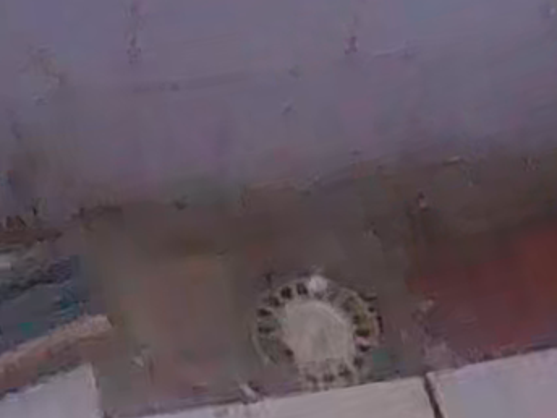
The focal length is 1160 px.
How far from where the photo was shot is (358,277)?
0.931 meters

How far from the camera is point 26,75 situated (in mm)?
778

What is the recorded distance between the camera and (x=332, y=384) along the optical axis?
0.890m

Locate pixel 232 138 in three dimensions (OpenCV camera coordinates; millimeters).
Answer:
(-34, -52, 857)

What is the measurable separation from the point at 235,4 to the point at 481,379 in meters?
0.320

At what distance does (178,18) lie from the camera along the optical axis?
2.670 ft

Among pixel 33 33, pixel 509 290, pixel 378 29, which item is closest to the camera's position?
pixel 33 33

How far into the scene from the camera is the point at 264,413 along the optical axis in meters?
0.828

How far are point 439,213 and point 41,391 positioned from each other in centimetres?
33.9

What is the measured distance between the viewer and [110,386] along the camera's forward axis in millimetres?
826

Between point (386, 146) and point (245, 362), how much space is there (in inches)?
7.70

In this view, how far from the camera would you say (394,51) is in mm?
864

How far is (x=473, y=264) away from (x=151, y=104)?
0.300 m

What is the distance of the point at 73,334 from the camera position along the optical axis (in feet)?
2.677

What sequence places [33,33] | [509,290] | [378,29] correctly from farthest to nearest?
[509,290] → [378,29] → [33,33]

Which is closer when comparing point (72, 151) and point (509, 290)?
point (72, 151)

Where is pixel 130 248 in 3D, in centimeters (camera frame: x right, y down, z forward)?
(-10.7, 2.9, 83.5)

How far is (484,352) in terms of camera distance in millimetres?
963

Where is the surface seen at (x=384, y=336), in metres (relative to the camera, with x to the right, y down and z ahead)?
(0.080, 0.096, 0.911)

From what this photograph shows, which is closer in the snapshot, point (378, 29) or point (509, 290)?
point (378, 29)

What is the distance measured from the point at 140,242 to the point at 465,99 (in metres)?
0.269

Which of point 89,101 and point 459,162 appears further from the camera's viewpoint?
point 459,162

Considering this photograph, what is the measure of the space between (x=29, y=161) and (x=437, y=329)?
0.335m
